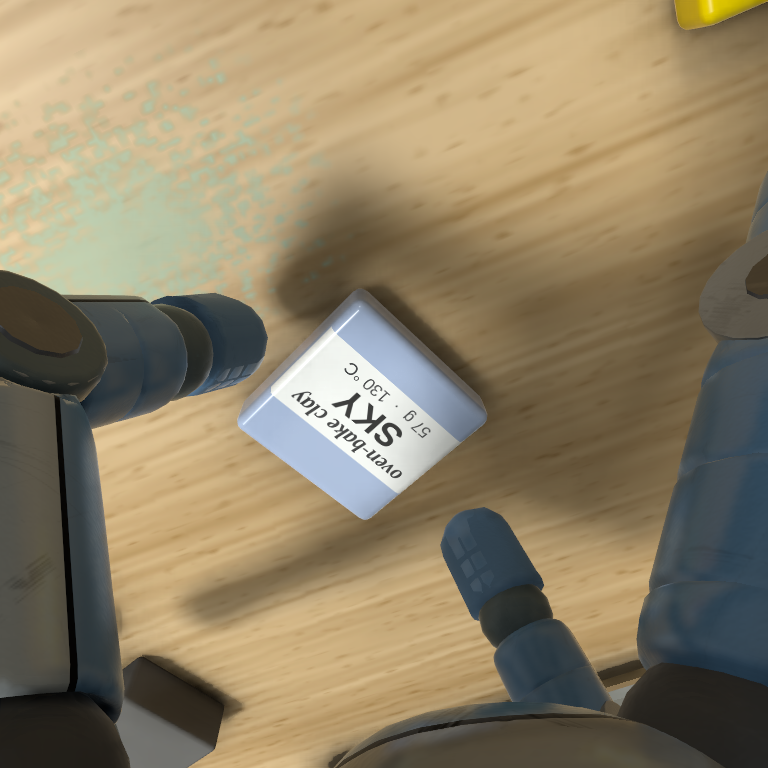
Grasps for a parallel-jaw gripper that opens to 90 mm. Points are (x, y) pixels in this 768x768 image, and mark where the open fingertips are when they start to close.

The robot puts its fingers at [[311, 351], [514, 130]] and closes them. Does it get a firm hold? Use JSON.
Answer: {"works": false, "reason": "finger_hits_object"}

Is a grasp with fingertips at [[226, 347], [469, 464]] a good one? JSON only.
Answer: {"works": true}

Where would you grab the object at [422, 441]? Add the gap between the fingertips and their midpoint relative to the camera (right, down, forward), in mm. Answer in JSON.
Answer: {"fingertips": [[266, 321], [446, 473]], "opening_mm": 78, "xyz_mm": [-6, 6, 182]}

